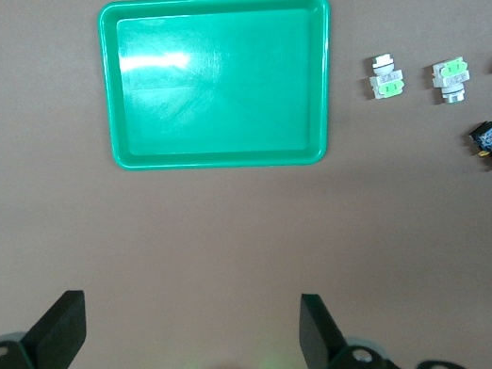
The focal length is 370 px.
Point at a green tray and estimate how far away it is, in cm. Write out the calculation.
Location: (216, 79)
Edges: (106, 89), (327, 75)
Apparent size = sqrt((327 - 106)**2 + (89 - 75)**2) = 221 px
Actual size ~ 33.5 cm
Distance from the camera = focal length * actual size / apparent size = 370 * 33.5 / 221 = 56.1 cm
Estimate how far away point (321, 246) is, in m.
0.63
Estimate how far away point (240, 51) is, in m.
0.56
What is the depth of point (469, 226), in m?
0.61
